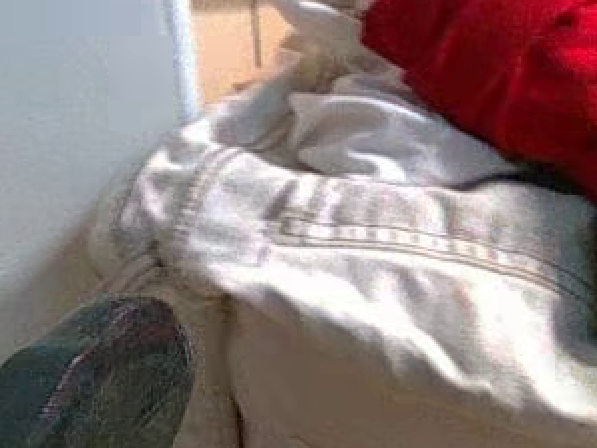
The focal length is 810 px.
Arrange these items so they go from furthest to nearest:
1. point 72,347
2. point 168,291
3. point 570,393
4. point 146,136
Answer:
point 146,136, point 168,291, point 570,393, point 72,347

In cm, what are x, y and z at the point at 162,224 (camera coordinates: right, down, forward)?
(-4.5, 0.0, 27.5)

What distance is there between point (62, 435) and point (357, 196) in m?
0.20

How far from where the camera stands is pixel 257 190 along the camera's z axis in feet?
0.89

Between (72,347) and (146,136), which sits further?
(146,136)

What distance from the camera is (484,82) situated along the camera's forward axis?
256 mm

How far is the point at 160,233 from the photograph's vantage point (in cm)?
27.5

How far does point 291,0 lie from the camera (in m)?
0.33

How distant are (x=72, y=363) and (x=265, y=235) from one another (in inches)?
6.99

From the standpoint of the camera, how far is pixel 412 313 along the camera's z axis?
23.3cm

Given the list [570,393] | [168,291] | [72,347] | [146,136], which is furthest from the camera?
[146,136]

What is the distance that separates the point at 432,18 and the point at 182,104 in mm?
120

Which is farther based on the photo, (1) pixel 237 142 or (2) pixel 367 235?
(1) pixel 237 142

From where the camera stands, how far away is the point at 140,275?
0.29m

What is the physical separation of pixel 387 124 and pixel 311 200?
0.04 meters

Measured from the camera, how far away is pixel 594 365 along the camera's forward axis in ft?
0.75

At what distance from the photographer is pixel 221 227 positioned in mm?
260

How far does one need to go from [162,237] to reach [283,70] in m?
0.09

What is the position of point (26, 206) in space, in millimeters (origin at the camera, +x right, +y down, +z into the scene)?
(-110, -7, 343)

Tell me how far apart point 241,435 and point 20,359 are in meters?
0.36

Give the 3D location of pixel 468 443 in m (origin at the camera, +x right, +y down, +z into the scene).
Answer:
(0.053, 0.068, 0.246)

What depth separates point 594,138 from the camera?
24.8 centimetres
